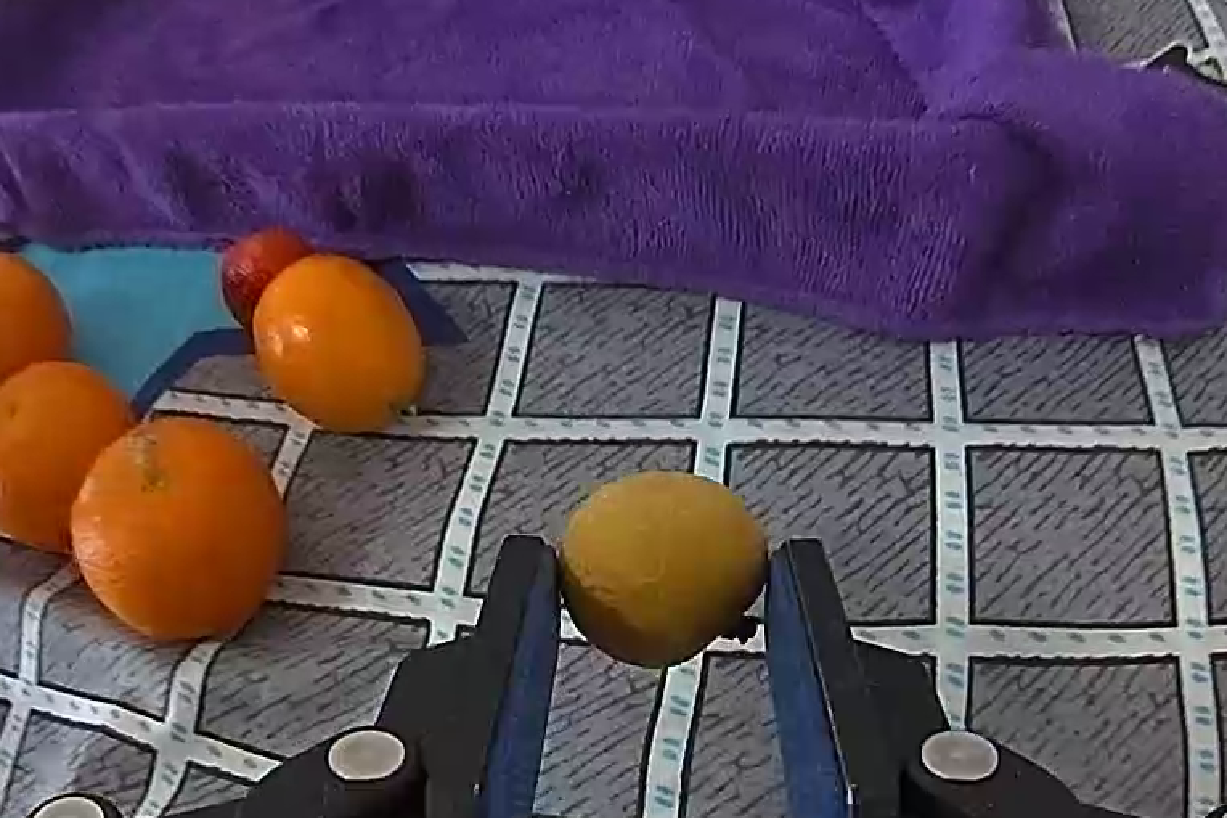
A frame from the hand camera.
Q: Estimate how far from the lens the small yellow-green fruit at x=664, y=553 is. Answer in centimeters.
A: Roughly 11.1 centimeters.
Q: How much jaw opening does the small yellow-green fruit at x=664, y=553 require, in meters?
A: Approximately 0.024 meters.
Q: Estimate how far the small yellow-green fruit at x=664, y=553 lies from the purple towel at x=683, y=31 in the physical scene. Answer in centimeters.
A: Approximately 17.5 centimeters.
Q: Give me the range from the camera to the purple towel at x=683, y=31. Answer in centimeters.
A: It's about 25.3 centimeters away.
